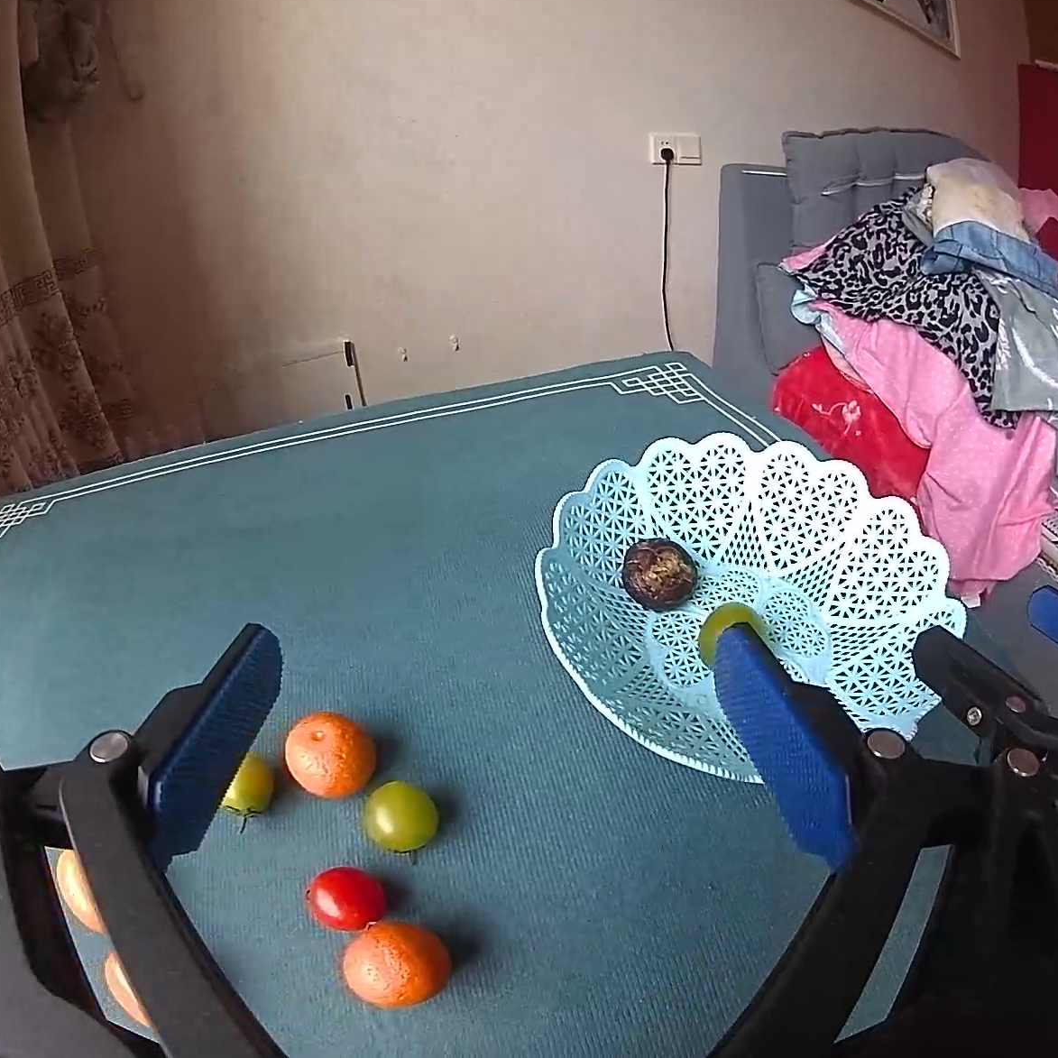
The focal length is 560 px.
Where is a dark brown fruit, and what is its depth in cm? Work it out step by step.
Location: (657, 575)
Opposite edges: (659, 538), (659, 610)
Size in pixels = 610 - 538 = 72 px
True size ~ 3.8 cm
Depth = focal length * true size / size in pixels = 560 * 3.8 / 72 = 29.6 cm
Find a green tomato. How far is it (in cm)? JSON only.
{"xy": [400, 815], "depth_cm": 18.7}
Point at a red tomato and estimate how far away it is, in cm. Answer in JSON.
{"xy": [345, 901], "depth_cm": 15.8}
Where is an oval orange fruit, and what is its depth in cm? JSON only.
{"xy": [330, 759], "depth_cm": 20.4}
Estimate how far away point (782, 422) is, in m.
0.432
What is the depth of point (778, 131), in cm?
134.4
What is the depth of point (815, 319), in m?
1.299
